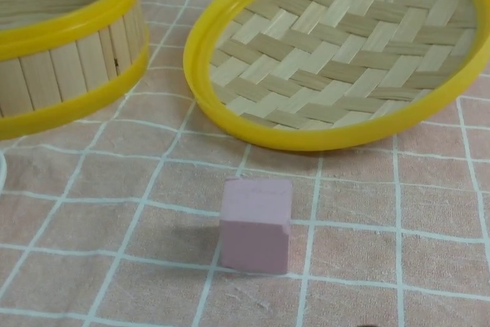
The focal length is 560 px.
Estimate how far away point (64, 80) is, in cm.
36.7
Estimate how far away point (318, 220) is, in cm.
31.9
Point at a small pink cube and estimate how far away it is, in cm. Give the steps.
Pixel: (256, 202)
Endpoints: (252, 272), (257, 179)
Apparent span = sqrt((257 - 252)^2 + (272 - 179)^2) = 93 px
True span: about 4.8 cm
Distance = focal length * true span / apparent span = 560 * 4.8 / 93 = 28.9 cm
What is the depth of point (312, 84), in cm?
41.0
